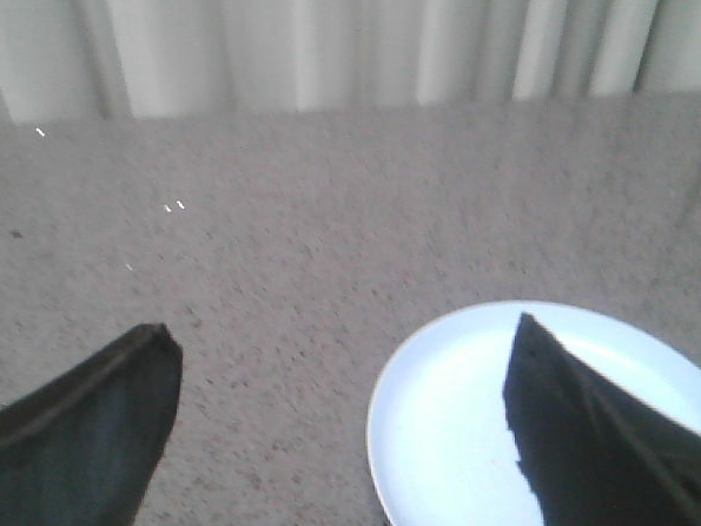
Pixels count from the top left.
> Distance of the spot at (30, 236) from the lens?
I'd say 45.3 centimetres.
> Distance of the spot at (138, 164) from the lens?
I'd say 53.4 centimetres.
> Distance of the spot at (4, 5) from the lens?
I'd say 54.0 centimetres.
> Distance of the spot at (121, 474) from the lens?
I'd say 9.0 centimetres.
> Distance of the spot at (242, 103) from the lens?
I'd say 64.9 centimetres.
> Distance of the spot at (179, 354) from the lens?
I'd say 10.9 centimetres.
